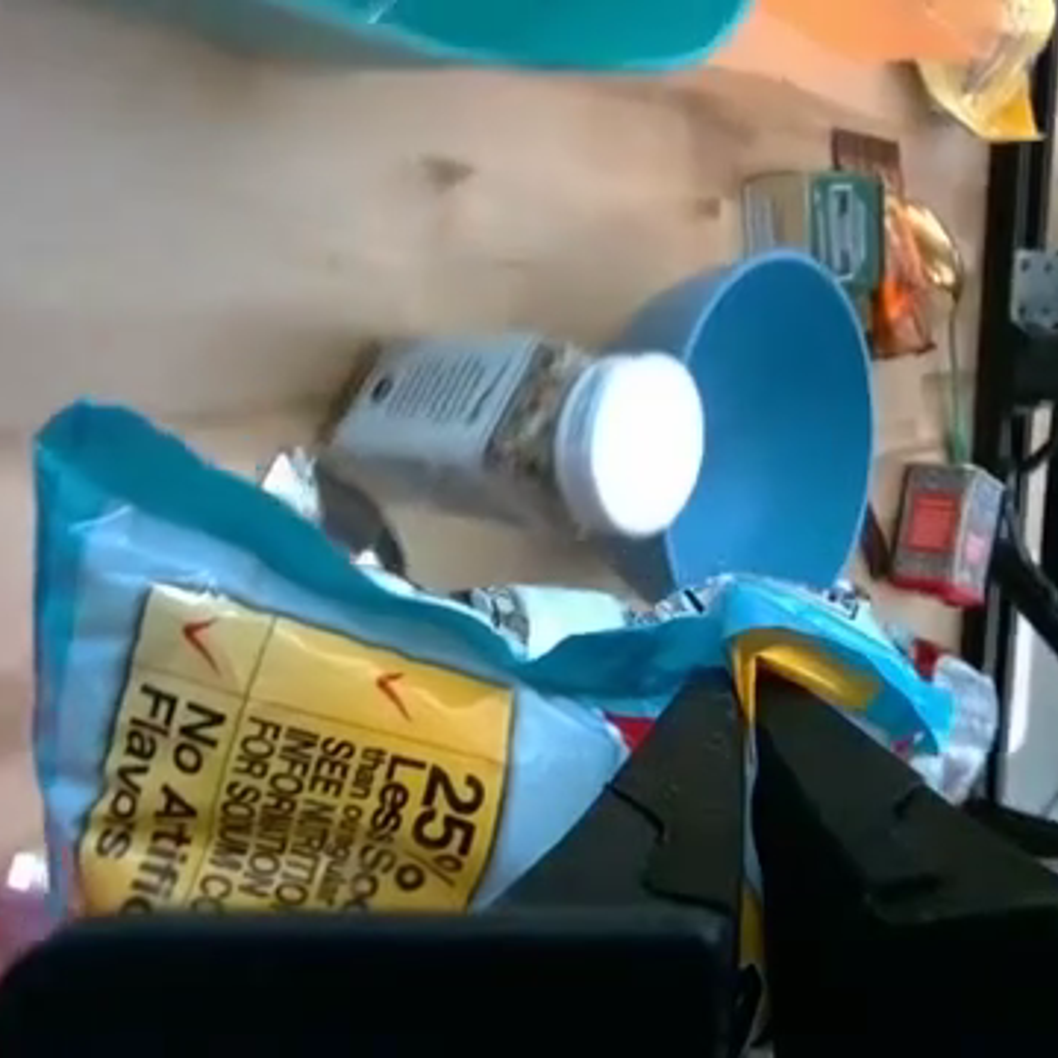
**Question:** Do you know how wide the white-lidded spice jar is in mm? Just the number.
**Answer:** 48

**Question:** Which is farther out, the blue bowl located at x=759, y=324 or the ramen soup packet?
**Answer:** blue bowl

